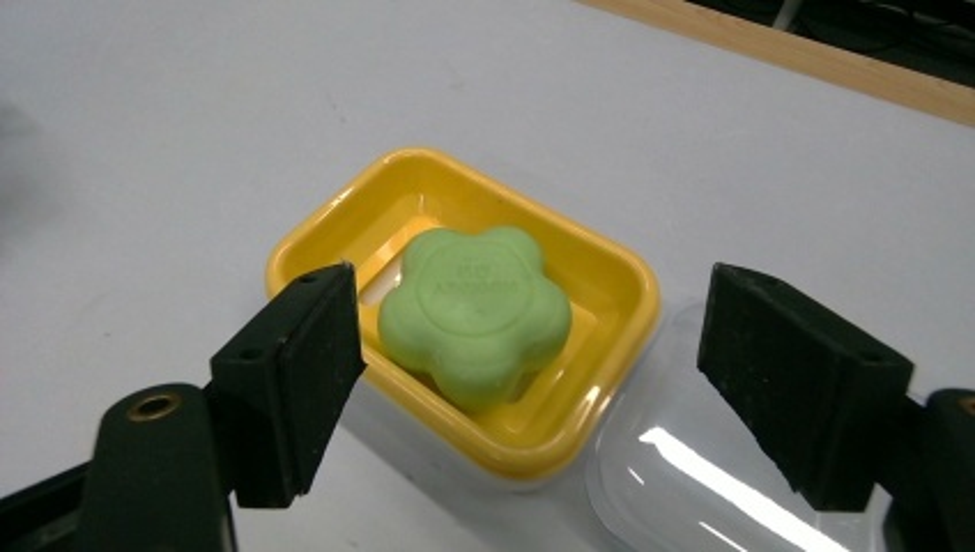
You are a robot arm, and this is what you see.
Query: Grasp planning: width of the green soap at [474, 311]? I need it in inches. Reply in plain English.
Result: The green soap at [474, 311] has a width of 2.6 in.
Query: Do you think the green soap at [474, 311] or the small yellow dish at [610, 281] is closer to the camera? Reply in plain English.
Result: Between the small yellow dish at [610, 281] and the green soap at [474, 311], the nearer to the camera turns out to be the green soap.
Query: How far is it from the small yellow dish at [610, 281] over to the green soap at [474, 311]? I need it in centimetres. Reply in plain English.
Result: The small yellow dish at [610, 281] and the green soap at [474, 311] sit about 5.8 cm from each other.
